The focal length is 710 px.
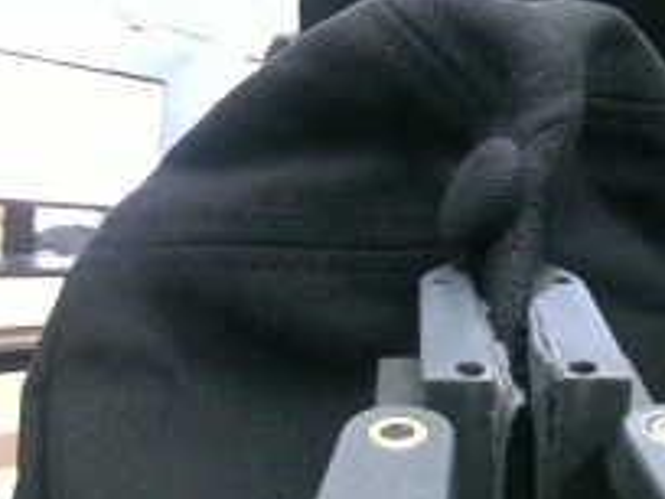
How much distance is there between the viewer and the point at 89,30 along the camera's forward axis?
376.1cm

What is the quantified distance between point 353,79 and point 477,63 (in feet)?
0.091

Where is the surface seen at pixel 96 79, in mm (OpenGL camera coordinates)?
(-582, 423, -1880)

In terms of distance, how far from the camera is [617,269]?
0.512ft

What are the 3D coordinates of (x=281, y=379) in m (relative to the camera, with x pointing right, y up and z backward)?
(-0.010, -0.027, -0.148)

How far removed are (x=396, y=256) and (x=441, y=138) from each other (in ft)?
0.096

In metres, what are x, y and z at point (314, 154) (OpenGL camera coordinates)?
(-0.003, 0.020, -0.156)

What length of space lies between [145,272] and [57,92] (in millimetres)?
1824

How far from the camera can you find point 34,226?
1.889 metres

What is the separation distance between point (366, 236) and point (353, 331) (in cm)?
2.0

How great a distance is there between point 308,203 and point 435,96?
0.120ft

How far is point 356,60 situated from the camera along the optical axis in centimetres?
15.2

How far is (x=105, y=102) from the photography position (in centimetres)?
190.3

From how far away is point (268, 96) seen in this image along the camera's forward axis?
157mm

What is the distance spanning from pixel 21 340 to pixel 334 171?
3.898 feet

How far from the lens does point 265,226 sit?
0.149 m

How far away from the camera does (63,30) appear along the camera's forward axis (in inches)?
143.39

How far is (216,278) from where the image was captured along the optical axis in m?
0.150
